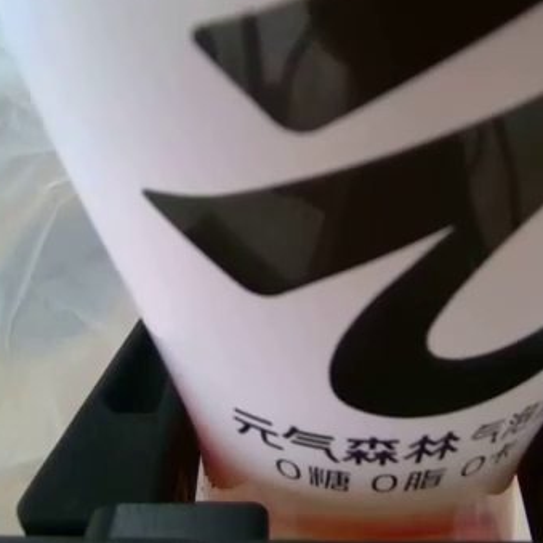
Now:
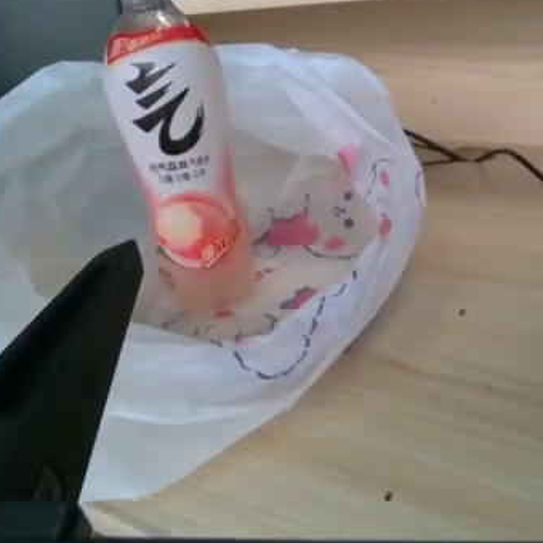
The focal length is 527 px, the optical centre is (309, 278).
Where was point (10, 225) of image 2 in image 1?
out of view
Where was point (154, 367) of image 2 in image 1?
out of view
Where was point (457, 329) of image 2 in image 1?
out of view
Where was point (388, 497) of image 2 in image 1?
out of view
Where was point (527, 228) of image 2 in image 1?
out of view
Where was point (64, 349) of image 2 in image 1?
on the gripper
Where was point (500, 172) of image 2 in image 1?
out of view
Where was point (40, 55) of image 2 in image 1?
out of view
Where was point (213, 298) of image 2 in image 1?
out of view
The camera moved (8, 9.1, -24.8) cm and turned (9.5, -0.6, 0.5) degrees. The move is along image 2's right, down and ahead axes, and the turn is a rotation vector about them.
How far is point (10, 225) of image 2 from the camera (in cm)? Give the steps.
In image 1: out of view, so can't triangulate
Depth ≈ 32.3 cm
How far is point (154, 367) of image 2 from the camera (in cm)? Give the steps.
In image 1: out of view, so can't triangulate
Depth ≈ 25.8 cm
